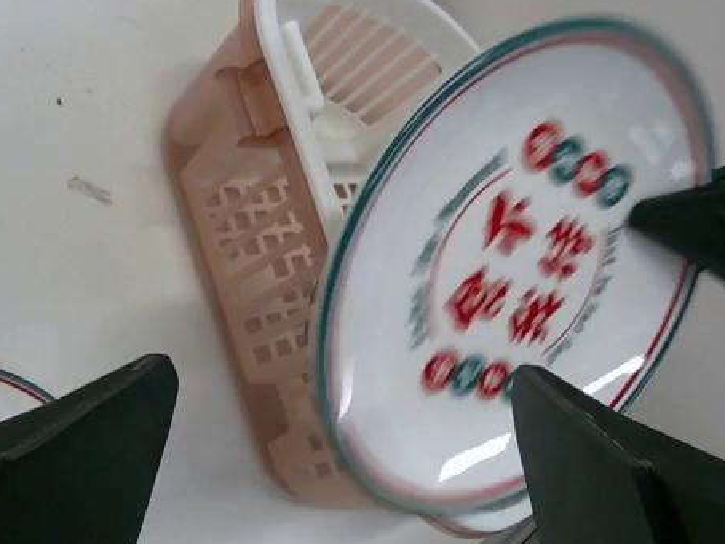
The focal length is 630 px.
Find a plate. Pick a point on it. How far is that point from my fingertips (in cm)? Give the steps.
Where the fingertips would meet: pixel (340, 372), depth ≈ 14.9 cm
Plate: pixel (487, 257), depth ≈ 24.2 cm
Forward = object depth − fingertip depth = 24.2 − 14.9 = 9.3 cm
Right of the fingertips ≈ 5.3 cm
Down from the fingertips ≈ -3.4 cm
Total distance = √(forward² + right² + down²) = √(9.3² + 5.3² + (-3.4)²) = 11.2 cm
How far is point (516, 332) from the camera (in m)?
0.268
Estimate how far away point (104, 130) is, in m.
0.450
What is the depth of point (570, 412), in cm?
10.8
